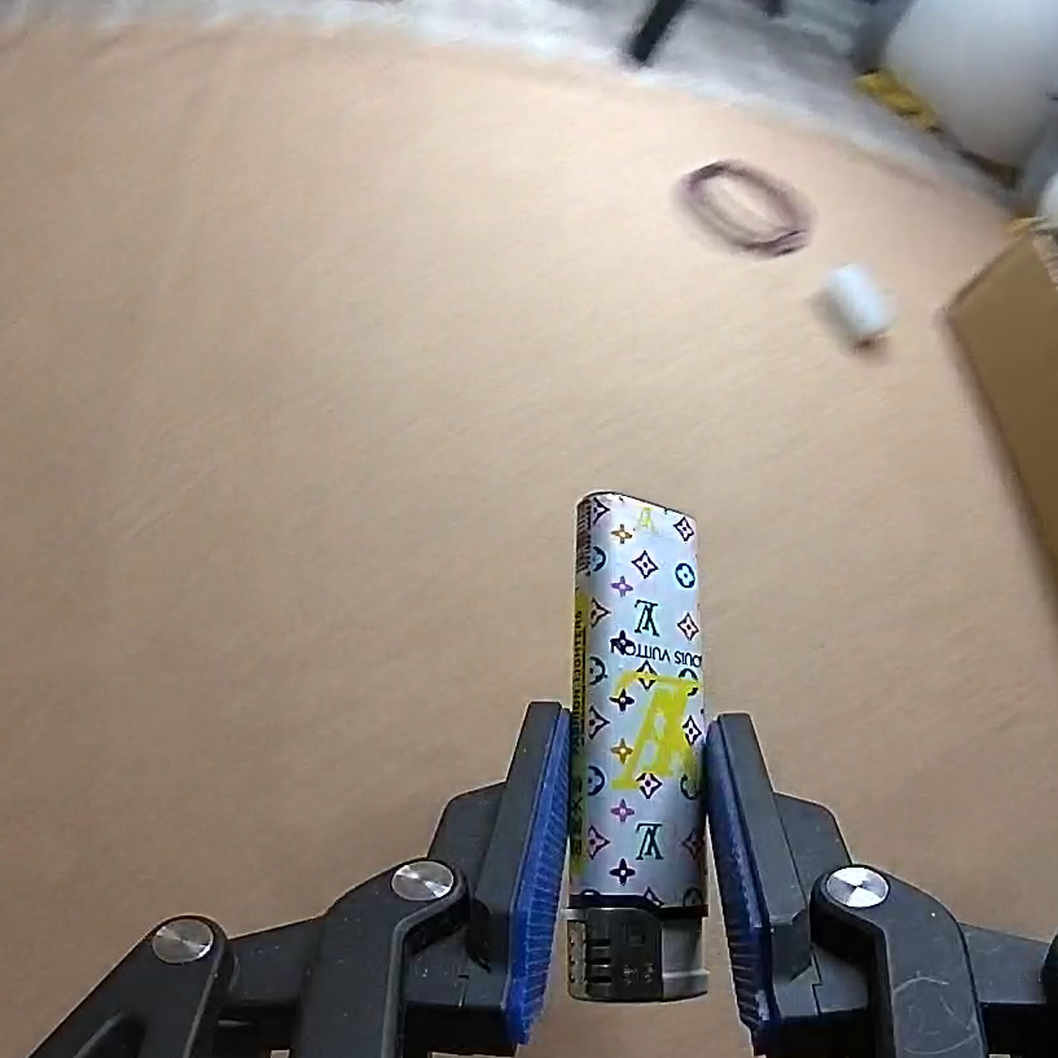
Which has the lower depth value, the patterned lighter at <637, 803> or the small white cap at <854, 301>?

the patterned lighter

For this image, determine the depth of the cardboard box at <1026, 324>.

11.3 inches

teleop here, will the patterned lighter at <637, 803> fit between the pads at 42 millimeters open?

yes

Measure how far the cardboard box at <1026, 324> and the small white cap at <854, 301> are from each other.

2.9 inches

